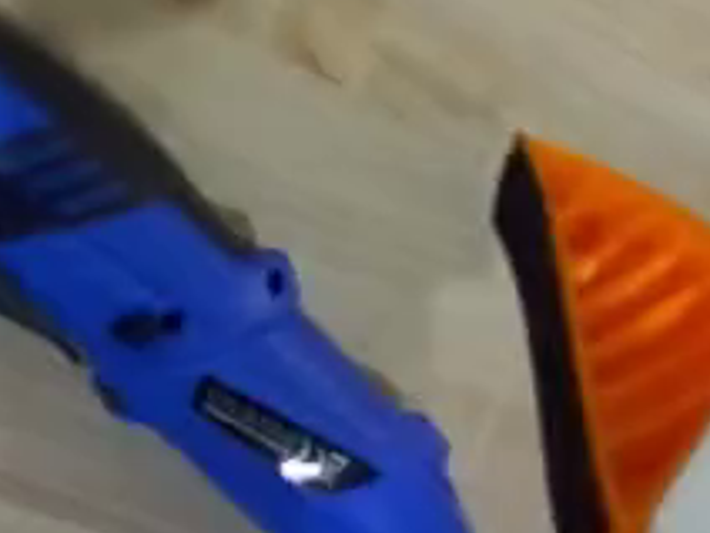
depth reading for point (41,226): 10.7 in
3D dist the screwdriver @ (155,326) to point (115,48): 2.9 in
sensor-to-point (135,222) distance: 11.0 in
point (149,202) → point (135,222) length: 0.2 in
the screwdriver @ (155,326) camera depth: 11.3 in
